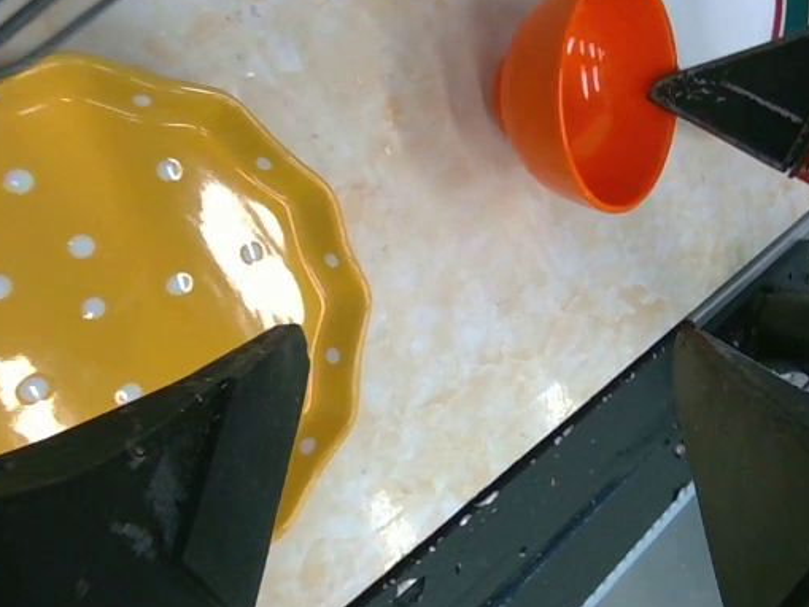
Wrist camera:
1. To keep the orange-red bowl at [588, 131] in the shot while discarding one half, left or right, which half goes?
left
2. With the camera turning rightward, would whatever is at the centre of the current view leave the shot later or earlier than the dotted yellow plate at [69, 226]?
later
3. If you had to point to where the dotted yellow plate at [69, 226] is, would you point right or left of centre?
left
